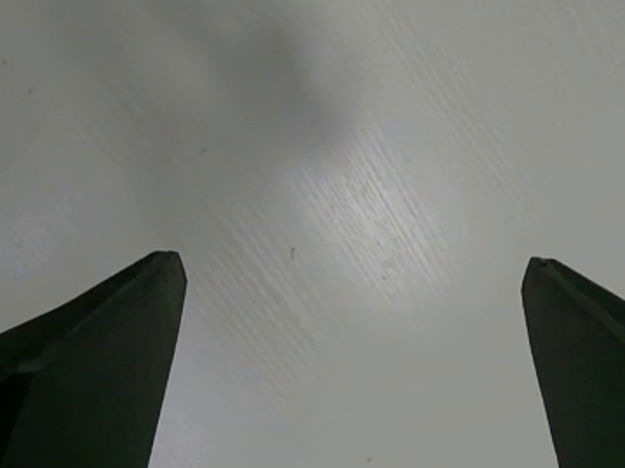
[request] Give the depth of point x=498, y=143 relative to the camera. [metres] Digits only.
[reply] 0.375
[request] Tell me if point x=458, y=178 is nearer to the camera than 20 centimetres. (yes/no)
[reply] no
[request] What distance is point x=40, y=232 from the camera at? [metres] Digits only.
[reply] 0.372
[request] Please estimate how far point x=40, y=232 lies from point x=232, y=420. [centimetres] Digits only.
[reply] 15.0
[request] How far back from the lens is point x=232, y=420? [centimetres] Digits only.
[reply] 40.7
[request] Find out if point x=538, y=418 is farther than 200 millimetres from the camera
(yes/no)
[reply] yes
